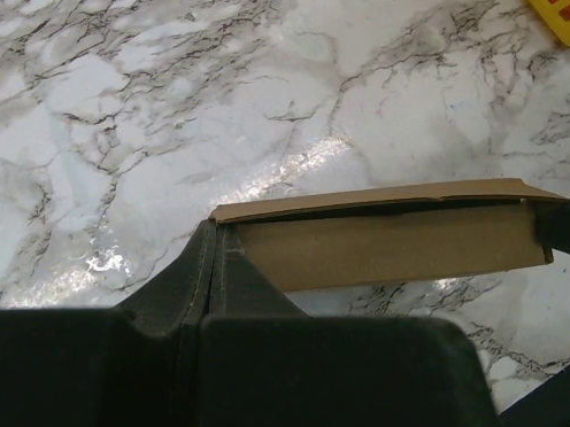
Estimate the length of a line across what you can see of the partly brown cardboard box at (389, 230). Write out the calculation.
Real size ≈ 3.3 cm
Edges: (386, 188), (394, 280)
Size in the image = sqrt((394 - 386)^2 + (280 - 188)^2) = 92 px
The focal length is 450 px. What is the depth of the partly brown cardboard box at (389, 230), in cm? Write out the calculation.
Distance from the camera = focal length * real size / size in the image = 450 * 3.3 / 92 = 16.1 cm
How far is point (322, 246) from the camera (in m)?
0.158
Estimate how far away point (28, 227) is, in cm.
22.6
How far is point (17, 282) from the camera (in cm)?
21.9
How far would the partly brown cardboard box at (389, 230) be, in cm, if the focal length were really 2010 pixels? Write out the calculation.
Distance from the camera = focal length * real size / size in the image = 2010 * 3.3 / 92 = 72.1 cm
